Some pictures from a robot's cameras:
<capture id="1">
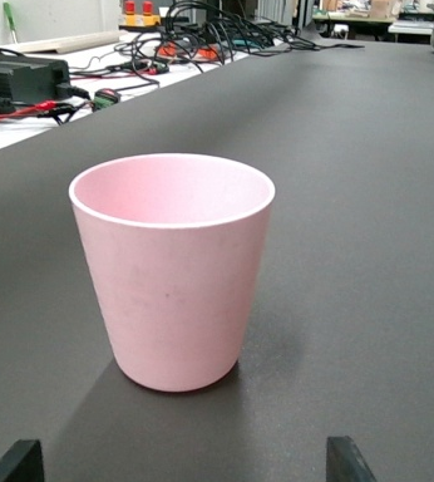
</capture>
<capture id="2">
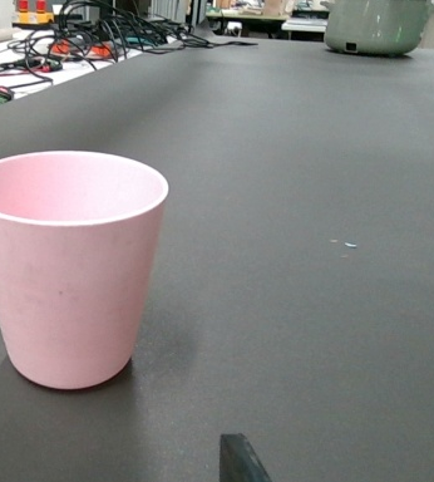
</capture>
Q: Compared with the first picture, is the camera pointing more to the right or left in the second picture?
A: Right.
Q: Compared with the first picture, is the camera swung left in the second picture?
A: No.
